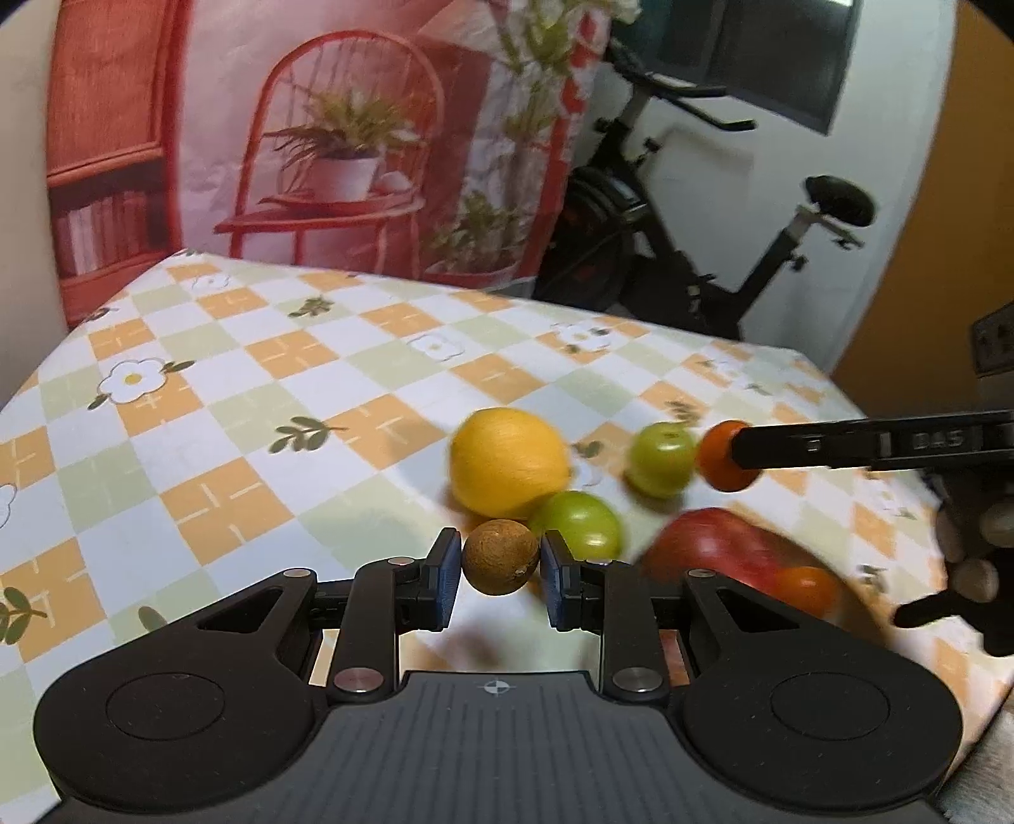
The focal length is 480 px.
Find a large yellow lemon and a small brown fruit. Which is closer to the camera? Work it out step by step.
Large yellow lemon: pixel (508, 459), depth ≈ 22.3 cm
Small brown fruit: pixel (501, 550), depth ≈ 14.3 cm
Depths: 14.3 < 22.3
Closer: small brown fruit
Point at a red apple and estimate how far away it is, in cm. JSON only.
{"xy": [713, 539], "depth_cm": 18.3}
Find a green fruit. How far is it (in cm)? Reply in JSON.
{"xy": [586, 521], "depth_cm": 20.7}
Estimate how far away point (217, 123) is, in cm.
51.5
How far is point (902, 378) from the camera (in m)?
0.674
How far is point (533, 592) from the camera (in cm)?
21.8
